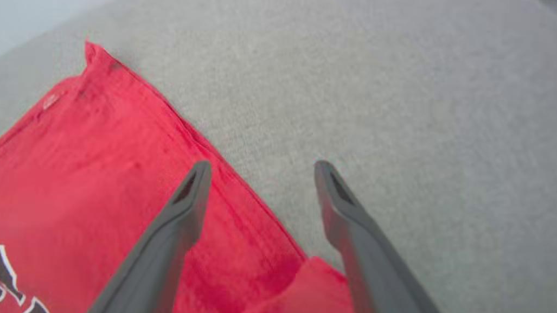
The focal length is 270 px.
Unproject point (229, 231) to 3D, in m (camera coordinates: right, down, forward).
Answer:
(-0.032, 0.048, 0.167)

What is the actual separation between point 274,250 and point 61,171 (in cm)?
19.4

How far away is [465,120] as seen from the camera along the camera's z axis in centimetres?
17.7

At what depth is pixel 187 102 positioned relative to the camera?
0.22 meters

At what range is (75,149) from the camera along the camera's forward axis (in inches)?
8.56

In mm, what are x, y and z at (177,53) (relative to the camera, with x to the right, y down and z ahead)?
(-104, -105, 261)

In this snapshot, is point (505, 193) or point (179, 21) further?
point (179, 21)

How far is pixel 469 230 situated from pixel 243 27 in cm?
24.8

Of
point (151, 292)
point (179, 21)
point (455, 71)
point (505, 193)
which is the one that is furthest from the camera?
point (179, 21)

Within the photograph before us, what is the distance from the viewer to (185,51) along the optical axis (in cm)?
26.0

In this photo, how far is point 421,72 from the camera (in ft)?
0.65

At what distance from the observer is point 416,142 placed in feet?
0.57

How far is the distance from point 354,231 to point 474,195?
0.12 meters

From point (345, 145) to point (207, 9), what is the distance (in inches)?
9.20

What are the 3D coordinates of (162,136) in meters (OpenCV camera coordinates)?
(-0.095, -0.017, 0.210)

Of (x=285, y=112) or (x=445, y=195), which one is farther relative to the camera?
(x=285, y=112)

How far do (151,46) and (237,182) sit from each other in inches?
8.08

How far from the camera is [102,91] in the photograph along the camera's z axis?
24.7 cm

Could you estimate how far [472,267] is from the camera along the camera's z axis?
0.14m

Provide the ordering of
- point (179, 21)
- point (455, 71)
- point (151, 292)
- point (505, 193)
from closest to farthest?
point (151, 292)
point (505, 193)
point (455, 71)
point (179, 21)

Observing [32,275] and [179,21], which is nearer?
[32,275]

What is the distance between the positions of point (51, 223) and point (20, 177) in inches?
2.87

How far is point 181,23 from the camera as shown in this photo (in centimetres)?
29.0
